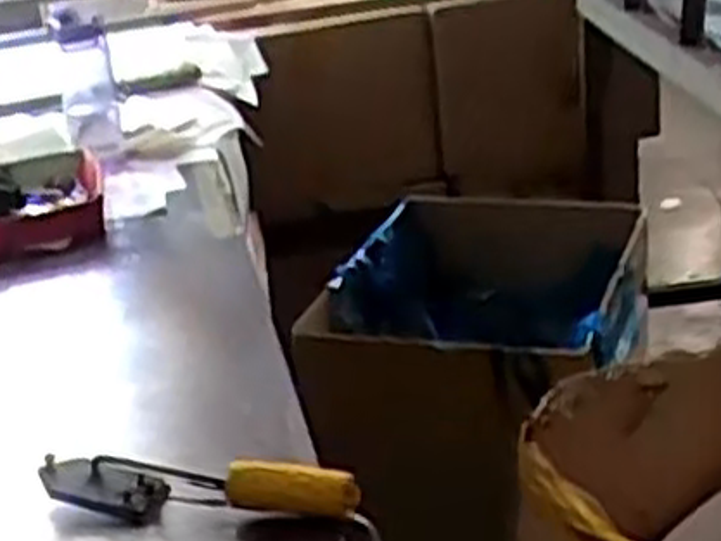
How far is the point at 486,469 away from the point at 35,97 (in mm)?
970

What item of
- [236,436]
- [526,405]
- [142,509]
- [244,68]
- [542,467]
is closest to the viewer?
[142,509]

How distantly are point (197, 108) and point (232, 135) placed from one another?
0.253 feet

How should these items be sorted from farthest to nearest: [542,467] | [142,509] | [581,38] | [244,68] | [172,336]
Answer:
[244,68]
[581,38]
[542,467]
[172,336]
[142,509]

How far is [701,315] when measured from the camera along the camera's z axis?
2891 mm

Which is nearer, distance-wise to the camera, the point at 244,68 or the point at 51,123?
the point at 51,123

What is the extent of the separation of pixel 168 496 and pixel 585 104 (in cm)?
189.1

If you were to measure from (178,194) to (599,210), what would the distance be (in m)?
0.78

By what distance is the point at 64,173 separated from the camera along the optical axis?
1725mm

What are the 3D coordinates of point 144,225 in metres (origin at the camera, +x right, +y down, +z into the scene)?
(-0.285, -0.059, 1.605)

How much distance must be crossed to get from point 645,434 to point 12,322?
0.82 meters

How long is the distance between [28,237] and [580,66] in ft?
4.18

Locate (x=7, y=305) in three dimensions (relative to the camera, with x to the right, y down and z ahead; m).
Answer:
(-0.413, 0.041, 1.417)

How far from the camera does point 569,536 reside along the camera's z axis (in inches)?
56.80

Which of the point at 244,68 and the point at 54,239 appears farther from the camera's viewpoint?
the point at 244,68

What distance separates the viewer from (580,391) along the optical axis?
1.56m

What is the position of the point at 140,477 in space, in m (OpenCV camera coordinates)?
(-0.180, 0.170, 1.000)

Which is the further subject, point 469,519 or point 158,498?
point 469,519

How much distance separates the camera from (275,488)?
38.01 inches

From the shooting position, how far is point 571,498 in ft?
4.64

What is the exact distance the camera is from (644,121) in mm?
2891

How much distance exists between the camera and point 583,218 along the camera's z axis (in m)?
2.14

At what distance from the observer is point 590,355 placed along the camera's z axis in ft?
5.42
